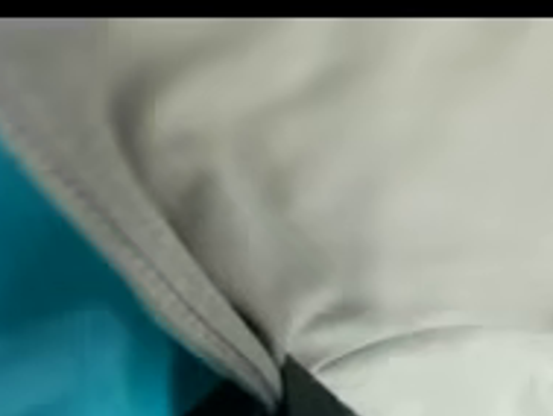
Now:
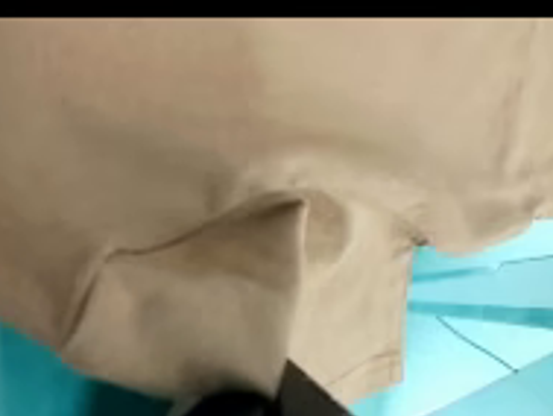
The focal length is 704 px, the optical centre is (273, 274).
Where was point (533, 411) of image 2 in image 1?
out of view
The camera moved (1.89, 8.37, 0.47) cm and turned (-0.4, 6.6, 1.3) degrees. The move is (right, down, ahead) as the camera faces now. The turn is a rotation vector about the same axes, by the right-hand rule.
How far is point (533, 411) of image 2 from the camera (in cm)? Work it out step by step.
Same point in image 1: out of view, so can't triangulate
Depth ~ 48.0 cm
